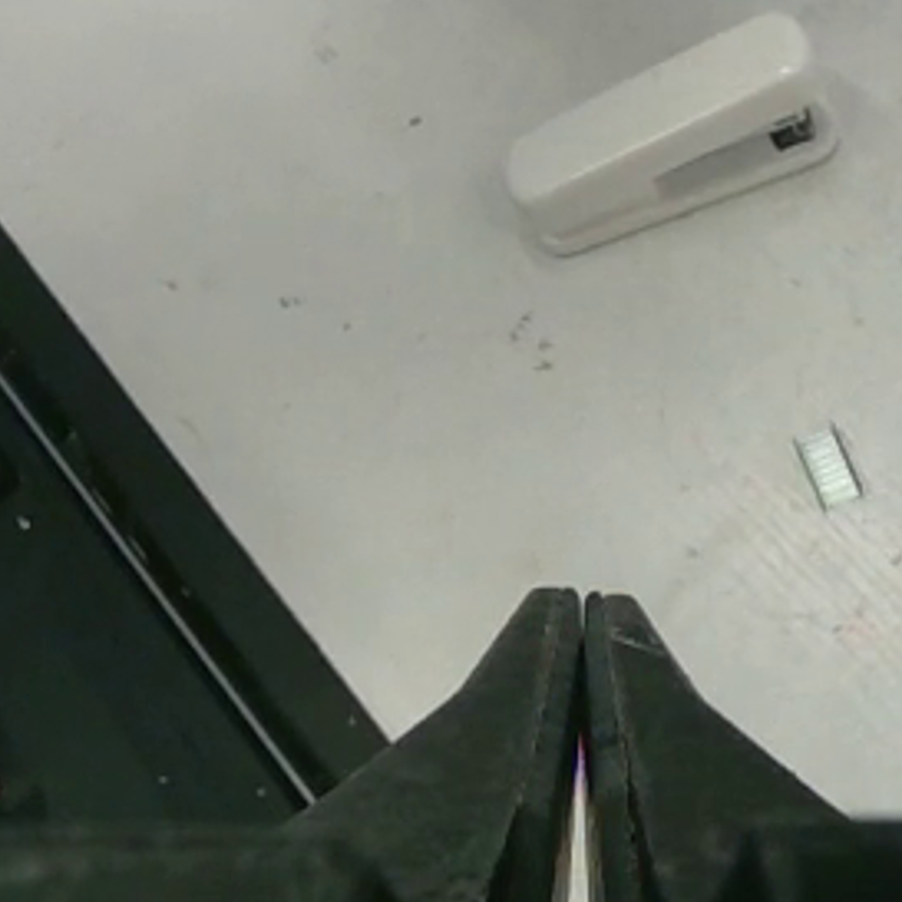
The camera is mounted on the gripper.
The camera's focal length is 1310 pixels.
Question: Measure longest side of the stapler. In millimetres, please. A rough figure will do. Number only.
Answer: 103

